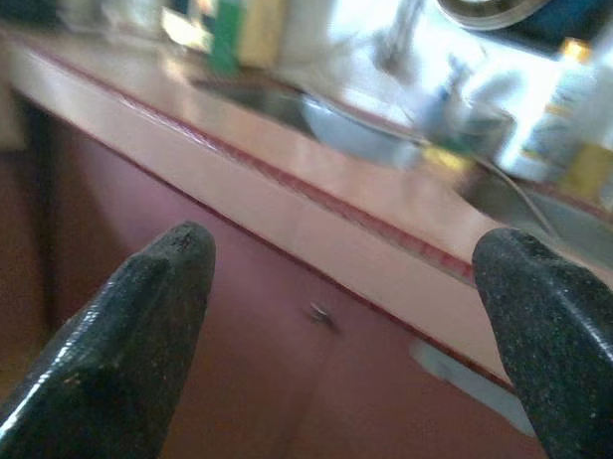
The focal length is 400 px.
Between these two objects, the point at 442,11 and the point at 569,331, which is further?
the point at 442,11

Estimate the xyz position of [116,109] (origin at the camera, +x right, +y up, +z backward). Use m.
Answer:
(-0.232, 0.147, -0.490)

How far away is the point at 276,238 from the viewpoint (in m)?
0.413

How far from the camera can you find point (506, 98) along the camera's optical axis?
755mm

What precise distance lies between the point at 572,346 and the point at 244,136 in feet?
1.448

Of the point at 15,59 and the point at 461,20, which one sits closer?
the point at 15,59

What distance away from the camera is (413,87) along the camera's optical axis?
2.747 ft

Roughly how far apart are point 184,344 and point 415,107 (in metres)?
0.803

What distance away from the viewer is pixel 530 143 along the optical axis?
67.4 cm

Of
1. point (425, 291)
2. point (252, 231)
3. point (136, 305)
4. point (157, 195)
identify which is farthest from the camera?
point (157, 195)

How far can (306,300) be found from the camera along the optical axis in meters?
0.488

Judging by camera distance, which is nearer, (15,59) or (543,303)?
(543,303)

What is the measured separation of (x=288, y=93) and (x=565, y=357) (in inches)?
34.68

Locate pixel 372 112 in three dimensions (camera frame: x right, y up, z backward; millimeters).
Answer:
(148, 263, -896)

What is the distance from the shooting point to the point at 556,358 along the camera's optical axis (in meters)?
0.068

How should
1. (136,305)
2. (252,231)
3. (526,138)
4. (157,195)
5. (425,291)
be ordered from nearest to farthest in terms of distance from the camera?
(136,305) < (425,291) < (252,231) < (157,195) < (526,138)

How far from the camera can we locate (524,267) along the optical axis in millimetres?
79

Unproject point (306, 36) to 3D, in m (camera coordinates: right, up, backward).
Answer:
(-0.001, 0.452, -0.929)

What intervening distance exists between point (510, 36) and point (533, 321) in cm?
80.0

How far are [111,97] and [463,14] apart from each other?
24.04 inches

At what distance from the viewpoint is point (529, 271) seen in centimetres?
7.7

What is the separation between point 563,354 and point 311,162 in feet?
1.307

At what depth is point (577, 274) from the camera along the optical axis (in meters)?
0.071
